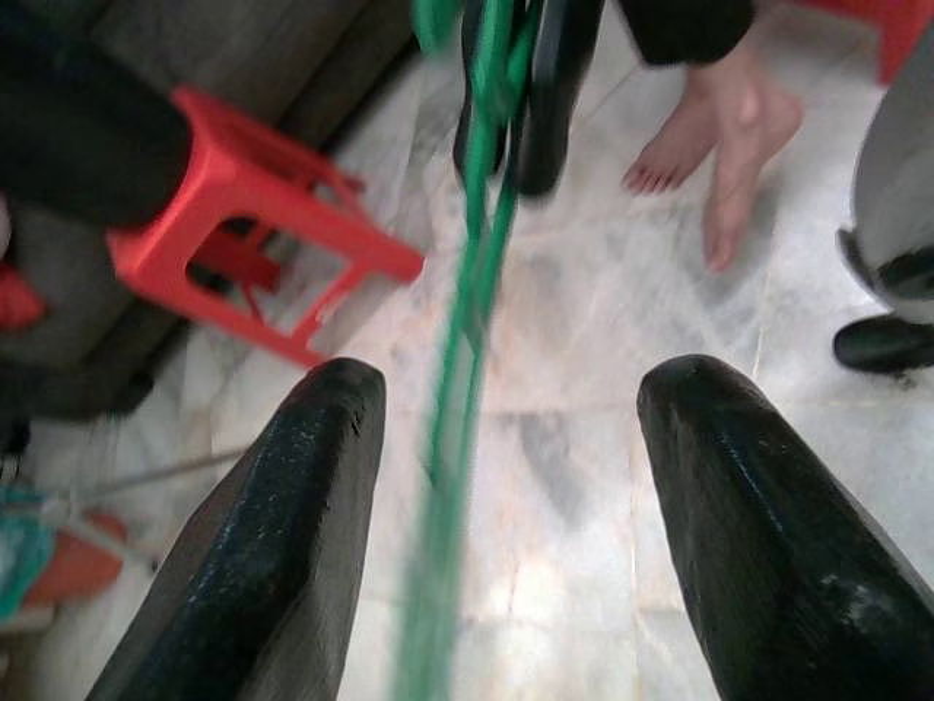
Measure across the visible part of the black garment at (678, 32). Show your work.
Real span ≈ 13.8 cm
Edge pixels: (632, 32), (745, 32)
Span in pixels = 745 − 632 = 113 px
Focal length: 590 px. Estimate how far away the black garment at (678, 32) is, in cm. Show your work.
Depth = focal length × real span ÷ span in pixels = 590 × 13.8 ÷ 113 = 72.1 cm
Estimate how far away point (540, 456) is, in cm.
93.9
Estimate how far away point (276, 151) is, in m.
1.164
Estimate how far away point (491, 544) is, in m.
0.944
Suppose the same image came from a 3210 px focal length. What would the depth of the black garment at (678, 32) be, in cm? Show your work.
Depth = focal length × real span ÷ span in pixels = 3210 × 13.8 ÷ 113 = 392.0 cm
